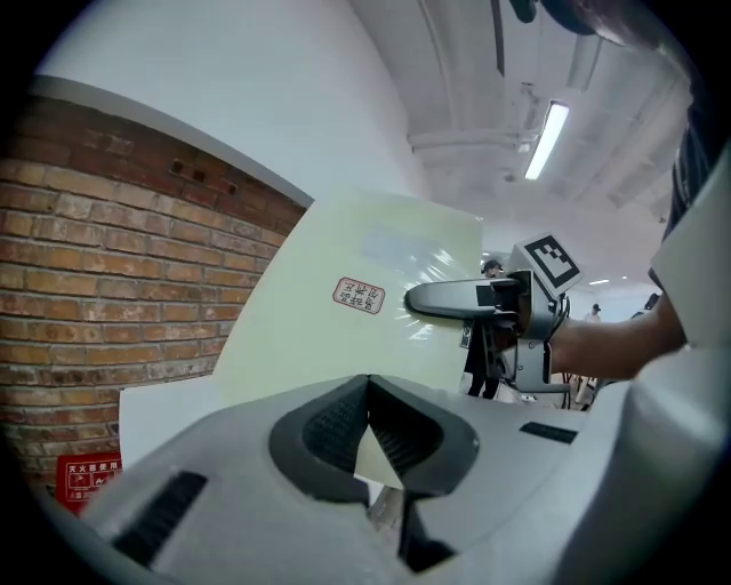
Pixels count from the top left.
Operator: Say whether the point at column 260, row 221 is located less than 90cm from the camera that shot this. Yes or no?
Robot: Yes.
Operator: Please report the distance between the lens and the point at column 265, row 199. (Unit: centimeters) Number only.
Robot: 55.3
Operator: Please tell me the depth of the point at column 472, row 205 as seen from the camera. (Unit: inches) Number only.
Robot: 103.3
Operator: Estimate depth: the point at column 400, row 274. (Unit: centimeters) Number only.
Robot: 16.7
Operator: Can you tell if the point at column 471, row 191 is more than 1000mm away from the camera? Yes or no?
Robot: Yes.
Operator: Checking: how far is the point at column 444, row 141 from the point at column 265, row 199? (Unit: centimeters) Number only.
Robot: 188.7
